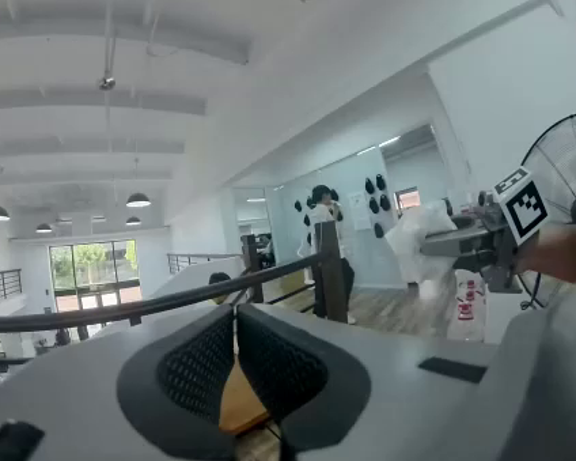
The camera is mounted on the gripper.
camera-to-surface at x=201, y=86 distance	269 centimeters
deeper of the surface at x=238, y=97 and the surface at x=61, y=274	the surface at x=61, y=274
the surface at x=296, y=235 depth from viewpoint	483 centimeters
